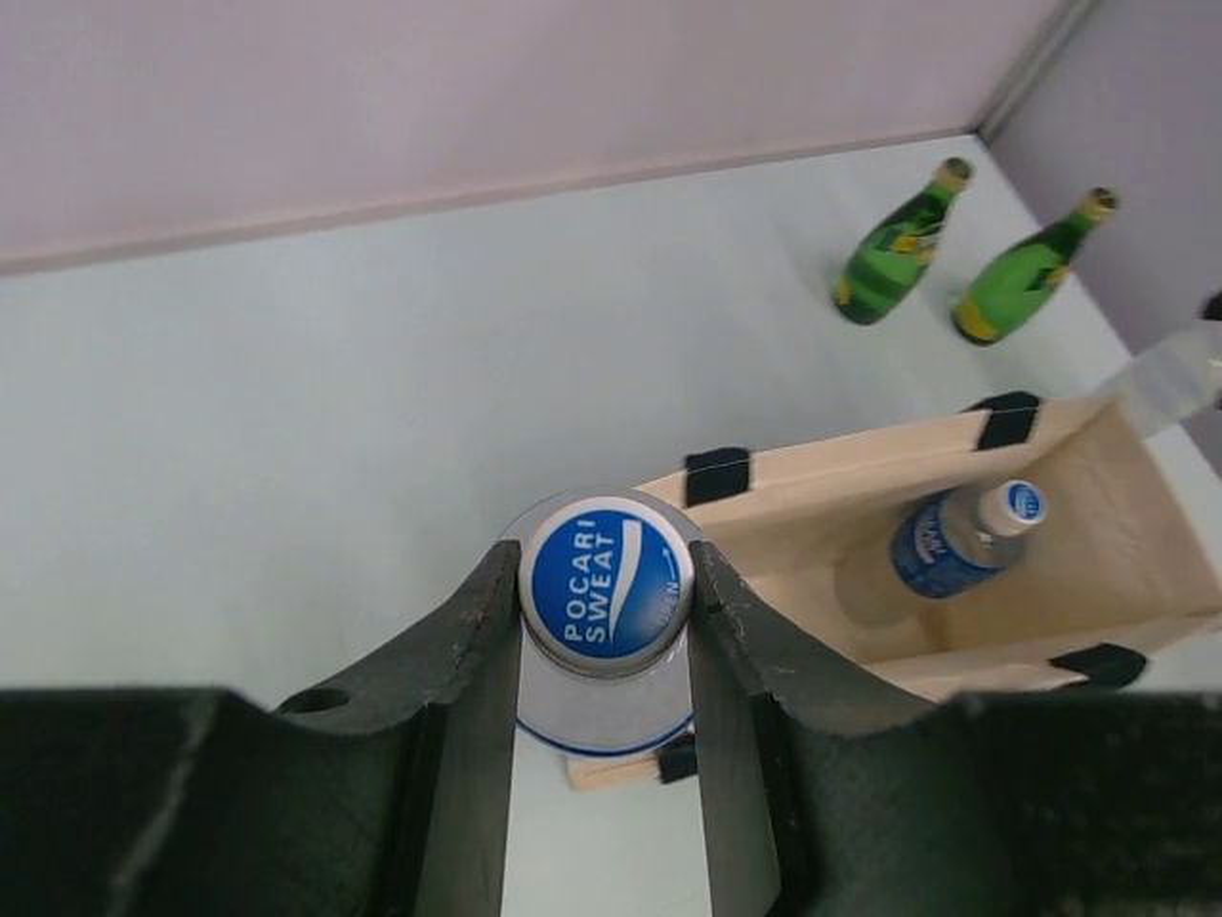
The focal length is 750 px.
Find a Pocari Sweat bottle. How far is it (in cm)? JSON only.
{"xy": [965, 535], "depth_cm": 48.6}
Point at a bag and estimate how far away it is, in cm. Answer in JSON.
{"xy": [1114, 581], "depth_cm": 44.3}
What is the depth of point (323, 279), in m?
0.69
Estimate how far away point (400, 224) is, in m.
0.73
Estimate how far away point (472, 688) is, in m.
0.08
